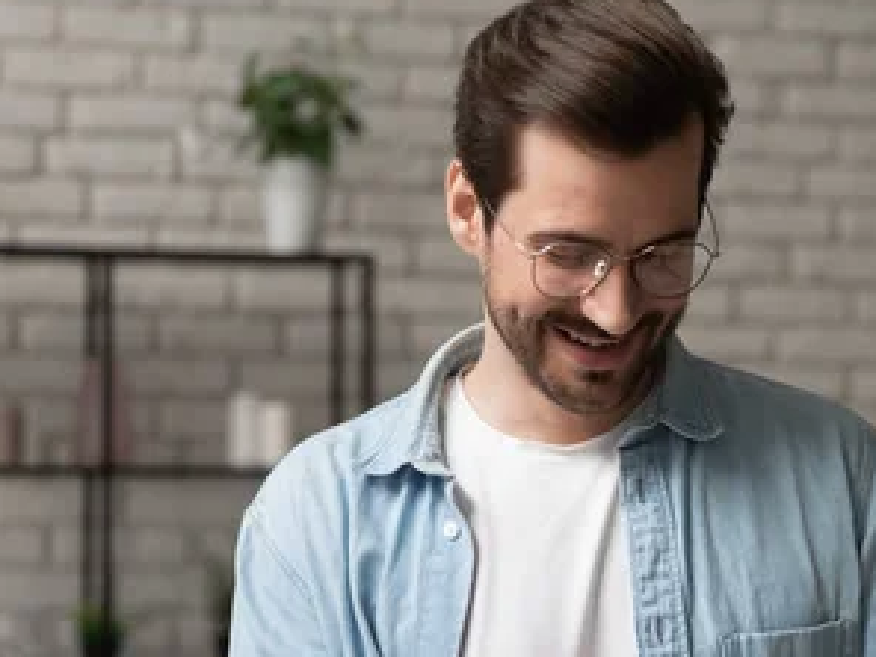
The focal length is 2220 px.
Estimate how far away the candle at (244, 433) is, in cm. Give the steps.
Edges: (245, 390), (241, 467)
Actual span ≈ 15.2 cm
Span in the image = √((245 - 241)² + (467 - 390)²) = 77 px
Distance from the camera = focal length · actual span / span in the image = 2220 · 15.2 / 77 = 438.2 cm
